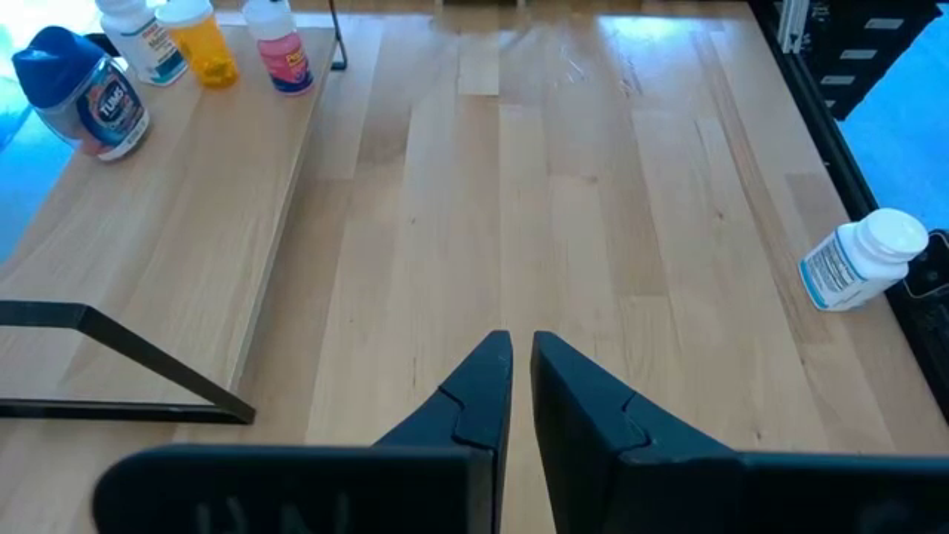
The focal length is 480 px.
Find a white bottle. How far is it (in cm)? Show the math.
Pixel: (859, 260)
Edges: (847, 224), (883, 292)
Apparent span = √((883 − 847)² + (292 − 224)²) = 77 px
Real span ≈ 5.8 cm
Depth = focal length × real span ÷ apparent span = 480 × 5.8 ÷ 77 = 36.2 cm
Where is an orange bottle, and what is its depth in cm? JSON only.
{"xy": [200, 42], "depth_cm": 43.5}
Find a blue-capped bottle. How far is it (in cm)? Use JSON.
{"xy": [82, 97], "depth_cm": 36.6}
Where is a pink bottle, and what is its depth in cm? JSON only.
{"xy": [278, 48], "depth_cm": 42.8}
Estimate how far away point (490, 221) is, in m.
0.456
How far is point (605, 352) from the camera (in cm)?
38.5
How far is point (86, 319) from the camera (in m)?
0.200
